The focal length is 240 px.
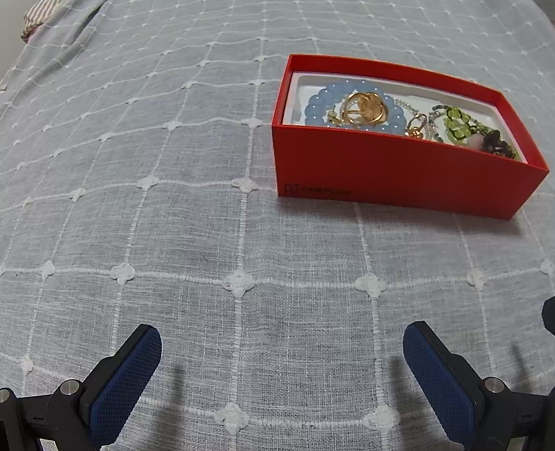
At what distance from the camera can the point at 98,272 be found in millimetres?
145

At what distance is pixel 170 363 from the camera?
4.61 inches

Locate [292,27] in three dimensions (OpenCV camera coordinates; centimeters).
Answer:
(2.3, -31.8, 37.0)

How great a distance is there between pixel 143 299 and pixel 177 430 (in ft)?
0.233

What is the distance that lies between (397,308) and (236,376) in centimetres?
8.6

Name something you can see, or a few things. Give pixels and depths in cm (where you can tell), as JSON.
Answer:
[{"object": "red box", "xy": [408, 171], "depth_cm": 14.5}, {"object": "pale blue bead bracelet", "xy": [317, 107]}, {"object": "small gold earring", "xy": [418, 124], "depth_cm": 15.9}]

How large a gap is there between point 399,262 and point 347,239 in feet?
0.107

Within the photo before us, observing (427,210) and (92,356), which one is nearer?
(92,356)

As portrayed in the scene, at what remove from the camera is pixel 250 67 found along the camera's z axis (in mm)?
280

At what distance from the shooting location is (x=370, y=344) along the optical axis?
121 millimetres

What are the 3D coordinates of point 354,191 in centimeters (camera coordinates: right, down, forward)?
(4.6, -2.0, 16.5)

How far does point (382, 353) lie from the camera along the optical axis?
0.387 feet

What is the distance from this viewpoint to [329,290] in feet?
0.455

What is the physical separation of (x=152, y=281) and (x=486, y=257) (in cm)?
20.4

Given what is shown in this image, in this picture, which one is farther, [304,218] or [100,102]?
[100,102]

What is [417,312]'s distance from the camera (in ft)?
0.423

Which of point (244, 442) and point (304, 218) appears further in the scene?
point (304, 218)

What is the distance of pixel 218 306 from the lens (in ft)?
0.441
